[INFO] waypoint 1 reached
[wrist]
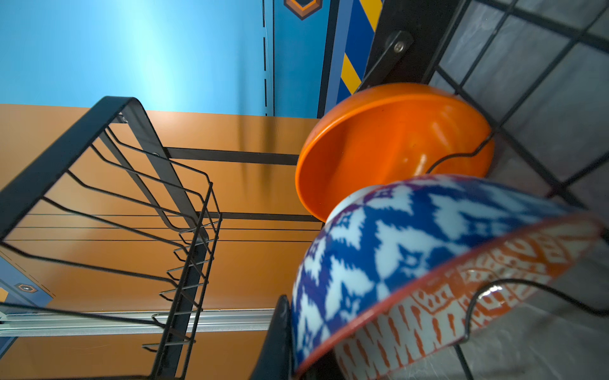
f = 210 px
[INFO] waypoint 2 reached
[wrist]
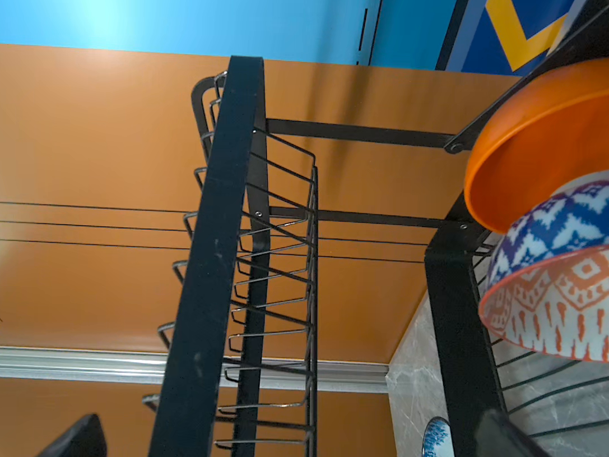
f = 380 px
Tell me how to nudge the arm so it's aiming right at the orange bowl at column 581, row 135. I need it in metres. 0.160 m right, 0.033 m up.
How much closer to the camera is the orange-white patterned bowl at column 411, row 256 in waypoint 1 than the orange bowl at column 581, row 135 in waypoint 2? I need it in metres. 0.156 m.
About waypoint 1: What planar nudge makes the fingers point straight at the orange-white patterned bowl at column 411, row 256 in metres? 0.027 m right, 0.052 m up.
